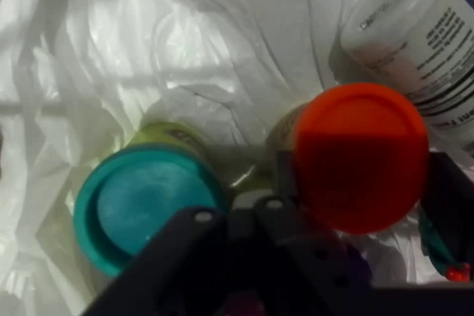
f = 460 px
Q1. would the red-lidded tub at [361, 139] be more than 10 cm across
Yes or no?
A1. No.

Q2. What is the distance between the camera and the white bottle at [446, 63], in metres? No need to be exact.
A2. 0.16 m.

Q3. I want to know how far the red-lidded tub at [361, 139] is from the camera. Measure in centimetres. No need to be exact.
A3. 16 cm.

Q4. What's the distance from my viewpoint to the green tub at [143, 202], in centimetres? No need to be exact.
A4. 15 cm.

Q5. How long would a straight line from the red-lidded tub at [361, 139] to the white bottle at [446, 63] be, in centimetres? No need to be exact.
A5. 4 cm.

